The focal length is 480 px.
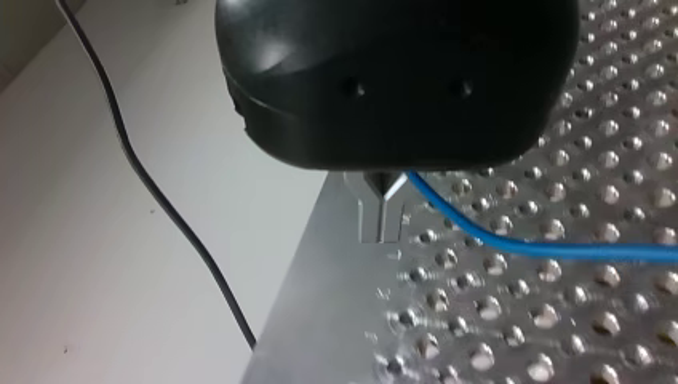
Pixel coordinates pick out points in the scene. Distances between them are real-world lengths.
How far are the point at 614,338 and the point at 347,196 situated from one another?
131 mm

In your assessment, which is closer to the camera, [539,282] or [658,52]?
[539,282]

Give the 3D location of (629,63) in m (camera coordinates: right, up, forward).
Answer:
(0.146, 0.074, 0.250)

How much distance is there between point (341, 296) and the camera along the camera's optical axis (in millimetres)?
211

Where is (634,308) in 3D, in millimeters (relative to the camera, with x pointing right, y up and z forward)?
(104, -36, 175)

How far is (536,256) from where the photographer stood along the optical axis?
0.197m

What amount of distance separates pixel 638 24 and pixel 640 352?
186mm

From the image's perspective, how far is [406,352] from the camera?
0.619 ft

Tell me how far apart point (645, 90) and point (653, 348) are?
130 mm

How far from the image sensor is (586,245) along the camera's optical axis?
19.0 cm

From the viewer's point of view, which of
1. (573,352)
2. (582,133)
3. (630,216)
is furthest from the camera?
(582,133)

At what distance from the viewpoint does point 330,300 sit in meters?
0.212

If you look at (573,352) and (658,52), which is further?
(658,52)

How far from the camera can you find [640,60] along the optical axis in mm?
246

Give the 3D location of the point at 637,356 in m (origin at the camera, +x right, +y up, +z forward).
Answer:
(0.099, -0.050, 0.165)

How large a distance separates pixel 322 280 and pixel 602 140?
143mm

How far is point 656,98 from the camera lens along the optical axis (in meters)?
0.231

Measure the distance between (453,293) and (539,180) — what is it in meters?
0.068

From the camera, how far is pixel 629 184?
0.205m

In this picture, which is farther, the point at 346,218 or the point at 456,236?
the point at 346,218

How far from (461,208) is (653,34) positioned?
0.145m

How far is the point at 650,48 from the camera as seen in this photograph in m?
0.250

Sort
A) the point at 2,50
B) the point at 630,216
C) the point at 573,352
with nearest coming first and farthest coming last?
the point at 573,352
the point at 630,216
the point at 2,50
